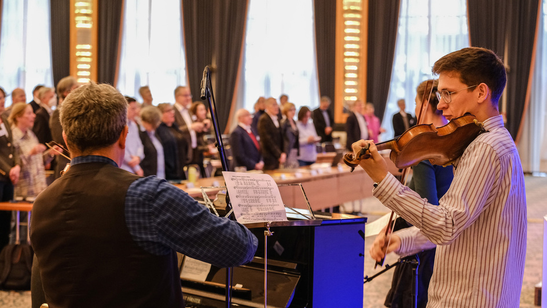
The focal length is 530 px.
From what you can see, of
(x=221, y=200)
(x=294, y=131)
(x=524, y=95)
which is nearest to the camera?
(x=221, y=200)

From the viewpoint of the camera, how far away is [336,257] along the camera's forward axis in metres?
2.28

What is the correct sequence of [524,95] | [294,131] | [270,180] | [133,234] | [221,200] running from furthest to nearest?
1. [524,95]
2. [294,131]
3. [221,200]
4. [270,180]
5. [133,234]

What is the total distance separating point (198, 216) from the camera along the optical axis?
4.51 feet

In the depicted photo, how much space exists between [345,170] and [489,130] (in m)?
5.22

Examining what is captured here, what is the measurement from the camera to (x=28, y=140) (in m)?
4.78

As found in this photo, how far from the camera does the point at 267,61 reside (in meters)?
12.8

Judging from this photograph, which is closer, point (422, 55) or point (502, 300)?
point (502, 300)

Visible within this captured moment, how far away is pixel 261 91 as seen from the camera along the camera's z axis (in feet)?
42.0

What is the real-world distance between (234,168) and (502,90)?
517cm

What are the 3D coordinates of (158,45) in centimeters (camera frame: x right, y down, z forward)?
(-278, -262, 1291)

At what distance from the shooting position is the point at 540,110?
38.2ft

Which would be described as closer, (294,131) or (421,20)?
(294,131)

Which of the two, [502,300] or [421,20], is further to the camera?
[421,20]

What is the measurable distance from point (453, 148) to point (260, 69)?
11488mm

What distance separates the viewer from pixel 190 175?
15.6 ft

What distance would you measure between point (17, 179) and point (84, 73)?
26.9 ft

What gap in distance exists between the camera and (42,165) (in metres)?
4.74

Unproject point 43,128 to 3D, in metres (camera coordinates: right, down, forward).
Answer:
(-2.51, -0.28, 5.84)

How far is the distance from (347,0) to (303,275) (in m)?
10.1

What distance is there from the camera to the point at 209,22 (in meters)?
12.5

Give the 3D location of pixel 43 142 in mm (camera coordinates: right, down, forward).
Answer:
(-2523, -130, 5855)

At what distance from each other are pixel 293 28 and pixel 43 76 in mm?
6141
